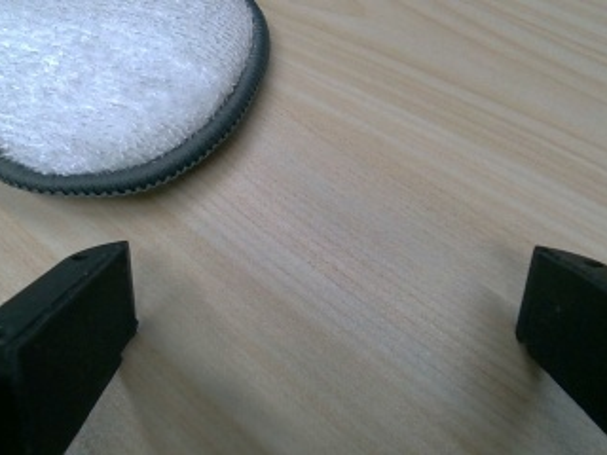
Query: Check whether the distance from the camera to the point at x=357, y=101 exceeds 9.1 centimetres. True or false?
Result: true
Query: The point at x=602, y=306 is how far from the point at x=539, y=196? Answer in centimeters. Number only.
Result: 6.0
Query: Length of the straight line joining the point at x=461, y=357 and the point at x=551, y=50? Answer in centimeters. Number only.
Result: 11.7
